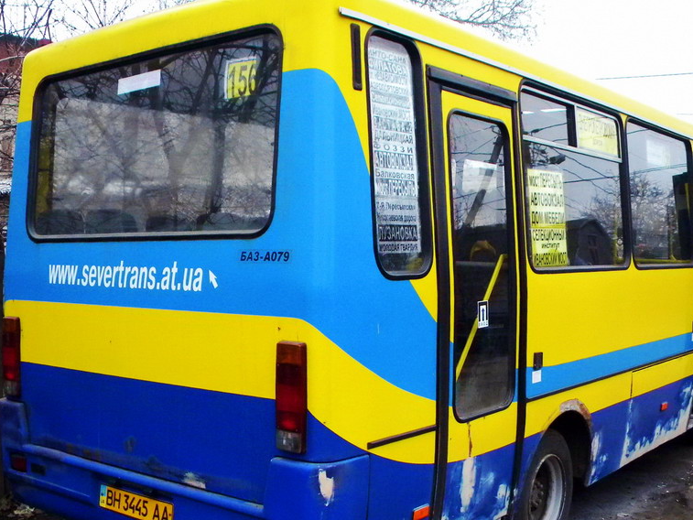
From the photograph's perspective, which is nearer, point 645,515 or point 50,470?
point 50,470

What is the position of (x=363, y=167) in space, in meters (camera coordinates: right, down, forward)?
(0.07, -0.39, 3.60)

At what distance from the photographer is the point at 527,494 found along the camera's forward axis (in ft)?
15.9

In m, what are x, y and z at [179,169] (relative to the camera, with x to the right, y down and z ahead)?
(-0.79, -0.42, 4.01)

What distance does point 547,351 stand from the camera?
193 inches

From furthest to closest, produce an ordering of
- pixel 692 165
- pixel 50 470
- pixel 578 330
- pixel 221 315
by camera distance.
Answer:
1. pixel 692 165
2. pixel 578 330
3. pixel 50 470
4. pixel 221 315

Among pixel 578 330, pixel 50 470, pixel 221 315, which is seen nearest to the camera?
pixel 221 315

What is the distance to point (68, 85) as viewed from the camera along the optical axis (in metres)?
4.60

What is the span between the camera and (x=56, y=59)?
463 centimetres

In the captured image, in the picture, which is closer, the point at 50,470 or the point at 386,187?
the point at 386,187

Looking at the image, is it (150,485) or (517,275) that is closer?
(150,485)

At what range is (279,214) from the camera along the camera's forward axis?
3532 mm

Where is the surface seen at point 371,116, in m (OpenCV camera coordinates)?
(0.11, -0.61, 3.67)

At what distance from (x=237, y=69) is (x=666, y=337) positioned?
14.6 feet

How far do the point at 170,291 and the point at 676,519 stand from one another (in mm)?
4277

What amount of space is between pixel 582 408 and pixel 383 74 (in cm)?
271

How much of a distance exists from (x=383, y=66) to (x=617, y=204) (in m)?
2.82

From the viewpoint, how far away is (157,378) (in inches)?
155

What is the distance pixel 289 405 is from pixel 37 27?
5.08 m

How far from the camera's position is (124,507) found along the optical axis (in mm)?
4065

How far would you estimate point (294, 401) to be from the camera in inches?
134

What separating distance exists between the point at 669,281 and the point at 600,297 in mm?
1499

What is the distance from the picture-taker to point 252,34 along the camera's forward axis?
12.3ft
